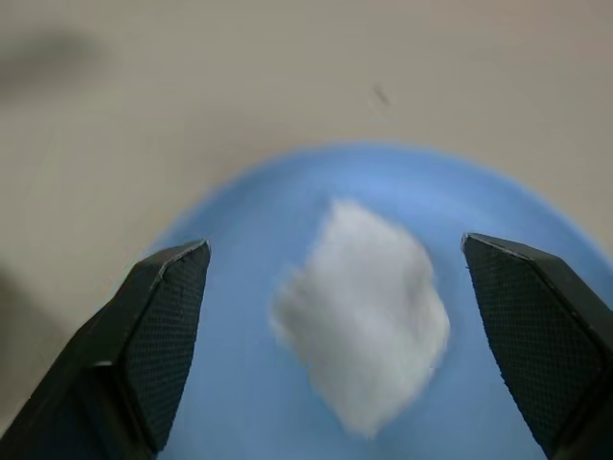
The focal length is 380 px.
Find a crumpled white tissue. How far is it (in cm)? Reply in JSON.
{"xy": [361, 325], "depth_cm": 12.4}
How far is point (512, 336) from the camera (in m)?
0.077
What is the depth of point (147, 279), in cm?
7.1
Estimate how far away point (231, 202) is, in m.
0.156
